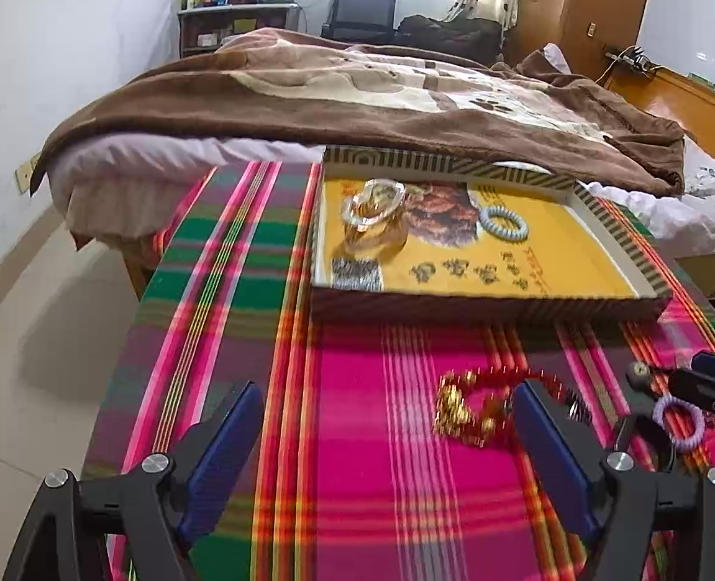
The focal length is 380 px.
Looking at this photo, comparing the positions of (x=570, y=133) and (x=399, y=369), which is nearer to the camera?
(x=399, y=369)

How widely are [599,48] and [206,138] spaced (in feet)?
7.20

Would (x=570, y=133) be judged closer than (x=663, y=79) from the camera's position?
Yes

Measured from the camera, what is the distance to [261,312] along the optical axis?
0.26 m

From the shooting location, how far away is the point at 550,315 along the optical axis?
0.26m

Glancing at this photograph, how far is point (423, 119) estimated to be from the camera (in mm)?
740

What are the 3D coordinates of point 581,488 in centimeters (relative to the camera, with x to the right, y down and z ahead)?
(4.8, 4.4, 6.4)

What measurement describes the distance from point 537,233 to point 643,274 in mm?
126

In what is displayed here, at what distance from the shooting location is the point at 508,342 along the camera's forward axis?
26.0 cm

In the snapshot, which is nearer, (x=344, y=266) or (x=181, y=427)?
(x=181, y=427)

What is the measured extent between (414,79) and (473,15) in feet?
5.75

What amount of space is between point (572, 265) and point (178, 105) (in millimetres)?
681

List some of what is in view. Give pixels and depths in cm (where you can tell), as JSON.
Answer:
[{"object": "plaid-covered desk", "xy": [369, 466], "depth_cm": 18.5}, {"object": "yellow tray", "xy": [488, 309], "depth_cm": 25.3}, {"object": "pale blue coil bracelet", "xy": [503, 221]}, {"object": "red-and-gold bracelet", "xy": [481, 404]}]

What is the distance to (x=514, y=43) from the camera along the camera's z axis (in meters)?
2.05

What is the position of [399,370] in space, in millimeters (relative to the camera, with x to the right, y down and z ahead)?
(26, 50, 235)

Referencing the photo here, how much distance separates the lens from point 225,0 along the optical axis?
1.82 meters

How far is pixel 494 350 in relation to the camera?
0.831 ft

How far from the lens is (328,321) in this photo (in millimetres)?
259
